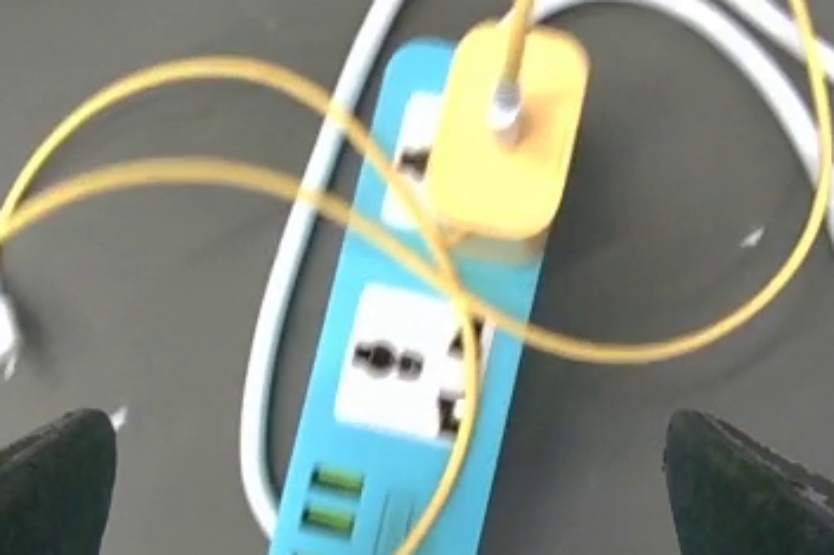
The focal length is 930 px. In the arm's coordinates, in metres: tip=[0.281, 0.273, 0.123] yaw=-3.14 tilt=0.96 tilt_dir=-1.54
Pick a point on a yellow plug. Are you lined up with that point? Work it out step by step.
Yellow plug: pixel (511, 138)
Where the gripper would land if it went straight down: (404, 412)
Error right in the picture ≈ 0.022 m
Error up in the picture ≈ 0.054 m
Picture right, in the arm's axes = (cos(yaw), sin(yaw)) = (cos(-3.14), sin(-3.14)) = (-1.000, -0.002)
Picture up, in the arm's axes = (-sin(yaw), cos(yaw)) = (0.002, -1.000)
Move = error right * picture right + error up * picture up = 0.022 * (-1.000, -0.002) + 0.054 * (0.002, -1.000) = (-0.022, -0.054) m
Target = tip + move = (0.281, 0.273) + (-0.022, -0.054) = (0.259, 0.219) m
Distance to move = sqrt((-0.022)^2 + (-0.054)^2) = 0.058 m
Lined up (within 0.02 m)? 0.058 >= 0.02, so no
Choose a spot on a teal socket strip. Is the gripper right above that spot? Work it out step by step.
Teal socket strip: pixel (391, 520)
Where the gripper would land if it went straight down: (404, 412)
Error right in the picture ≈ -0.003 m
Error up in the picture ≈ -0.026 m
Picture right, in the arm's axes = (cos(yaw), sin(yaw)) = (cos(-3.14), sin(-3.14)) = (-1.000, -0.002)
Picture up, in the arm's axes = (-sin(yaw), cos(yaw)) = (0.002, -1.000)
Move = error right * picture right + error up * picture up = -0.003 * (-1.000, -0.002) + (-0.026) * (0.002, -1.000) = (0.003, 0.026) m
Target = tip + move = (0.281, 0.273) + (0.003, 0.026) = (0.284, 0.299) m
Distance to move = sqrt(0.003^2 + 0.026^2) = 0.026 m
Lined up (within 0.02 m)? 0.026 >= 0.02, so no
